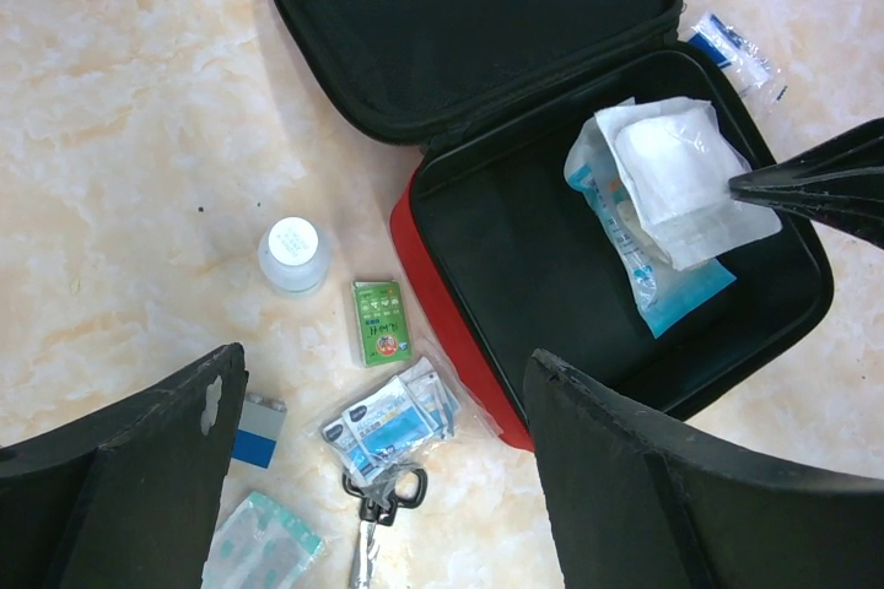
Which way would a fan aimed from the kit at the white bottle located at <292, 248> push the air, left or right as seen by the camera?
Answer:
left
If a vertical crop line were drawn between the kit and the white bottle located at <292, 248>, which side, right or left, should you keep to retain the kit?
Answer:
right
